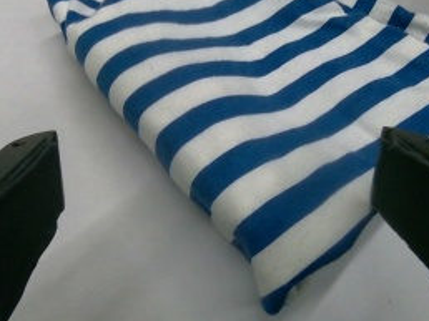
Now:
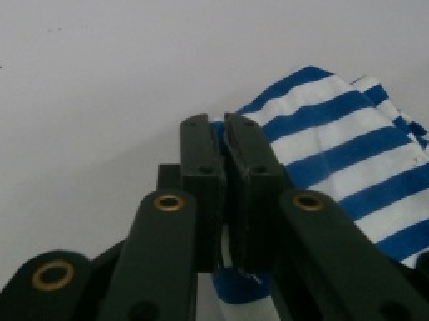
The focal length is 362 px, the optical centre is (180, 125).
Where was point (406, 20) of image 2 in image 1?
out of view
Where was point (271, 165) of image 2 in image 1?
on the gripper
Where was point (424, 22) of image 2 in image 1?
out of view
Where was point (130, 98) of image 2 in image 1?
out of view
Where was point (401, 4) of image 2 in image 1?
out of view
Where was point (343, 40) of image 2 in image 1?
out of view
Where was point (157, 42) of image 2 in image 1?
out of view
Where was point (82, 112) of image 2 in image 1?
out of view
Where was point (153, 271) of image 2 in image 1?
on the gripper
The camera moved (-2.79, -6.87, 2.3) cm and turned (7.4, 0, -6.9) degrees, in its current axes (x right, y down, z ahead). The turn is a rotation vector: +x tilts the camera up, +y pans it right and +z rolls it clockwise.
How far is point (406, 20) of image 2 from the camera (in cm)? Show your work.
In image 1: out of view, so can't triangulate
Depth by eye ≈ 33.8 cm
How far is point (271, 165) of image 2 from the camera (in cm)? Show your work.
In image 1: it moves with the camera, so can't triangulate
Depth by eye ≈ 8.2 cm
